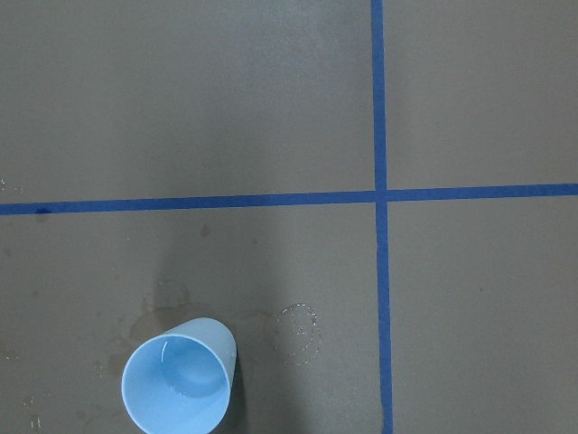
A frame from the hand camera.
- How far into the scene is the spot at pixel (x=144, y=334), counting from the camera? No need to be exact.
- Approximately 38cm.
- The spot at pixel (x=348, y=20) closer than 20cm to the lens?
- Nope.
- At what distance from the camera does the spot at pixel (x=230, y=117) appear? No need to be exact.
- Approximately 37cm.
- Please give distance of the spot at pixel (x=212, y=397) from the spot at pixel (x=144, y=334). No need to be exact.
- Approximately 9cm.
